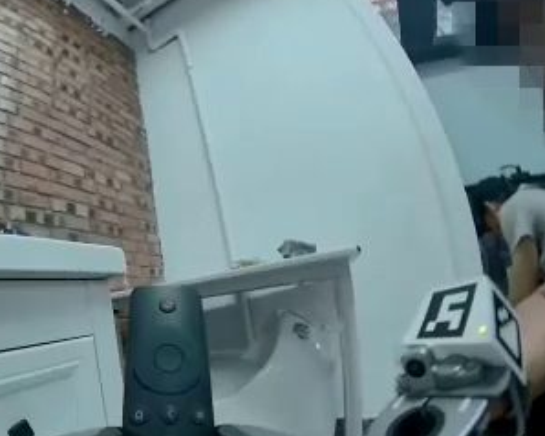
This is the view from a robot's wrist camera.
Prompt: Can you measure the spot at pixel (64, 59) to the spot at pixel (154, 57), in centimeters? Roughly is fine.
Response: 81 cm

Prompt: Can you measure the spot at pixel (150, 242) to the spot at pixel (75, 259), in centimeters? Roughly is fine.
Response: 109 cm

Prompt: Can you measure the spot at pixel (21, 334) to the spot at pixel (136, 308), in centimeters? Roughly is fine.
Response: 27 cm

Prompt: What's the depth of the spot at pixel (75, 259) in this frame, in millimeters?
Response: 321 mm

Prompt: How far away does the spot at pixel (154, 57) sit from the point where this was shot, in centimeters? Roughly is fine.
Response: 180 cm

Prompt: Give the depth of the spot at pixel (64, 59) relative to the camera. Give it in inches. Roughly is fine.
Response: 43 in

